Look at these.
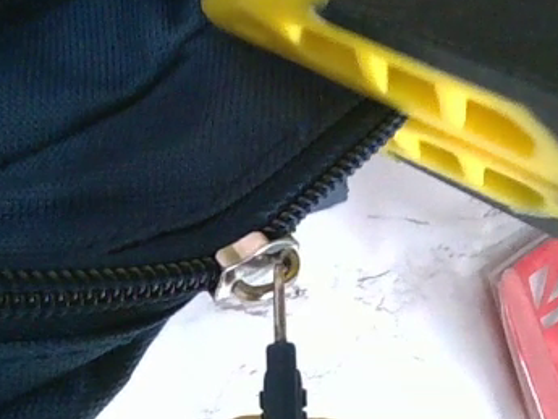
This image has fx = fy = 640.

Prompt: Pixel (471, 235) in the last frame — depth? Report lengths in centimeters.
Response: Estimated at 22.3 cm.

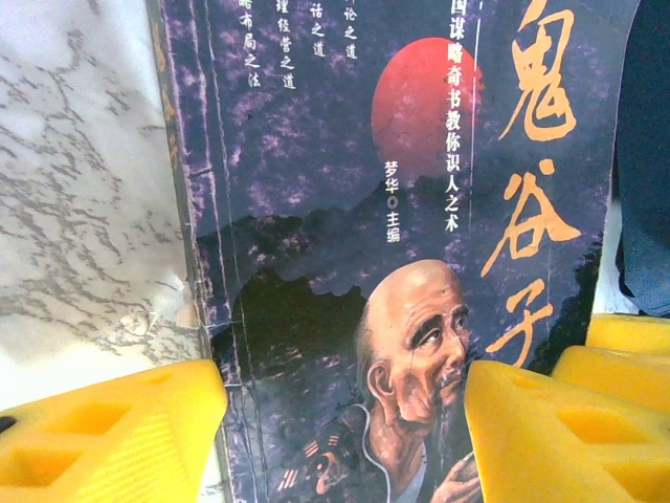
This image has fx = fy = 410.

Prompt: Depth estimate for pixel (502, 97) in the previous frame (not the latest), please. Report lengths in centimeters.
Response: It's about 6.5 cm away.

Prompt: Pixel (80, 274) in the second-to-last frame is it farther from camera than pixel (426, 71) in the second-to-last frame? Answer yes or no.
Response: Yes.

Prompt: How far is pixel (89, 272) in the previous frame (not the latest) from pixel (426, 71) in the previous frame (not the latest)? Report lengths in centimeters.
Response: approx 5.4 cm

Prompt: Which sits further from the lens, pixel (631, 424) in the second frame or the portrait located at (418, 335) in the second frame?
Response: It's the portrait located at (418, 335) in the second frame.

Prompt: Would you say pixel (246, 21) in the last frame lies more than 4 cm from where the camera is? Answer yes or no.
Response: Yes.

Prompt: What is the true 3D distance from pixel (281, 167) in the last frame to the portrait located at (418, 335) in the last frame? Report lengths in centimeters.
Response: About 6.5 cm apart.

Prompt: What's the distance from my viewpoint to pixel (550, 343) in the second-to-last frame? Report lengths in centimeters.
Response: Looks like 22.3 cm.

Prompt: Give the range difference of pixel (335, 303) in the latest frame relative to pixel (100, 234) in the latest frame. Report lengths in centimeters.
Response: I'd say 2.1 cm.

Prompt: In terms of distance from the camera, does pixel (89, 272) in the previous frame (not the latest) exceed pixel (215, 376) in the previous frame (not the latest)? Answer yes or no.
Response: No.

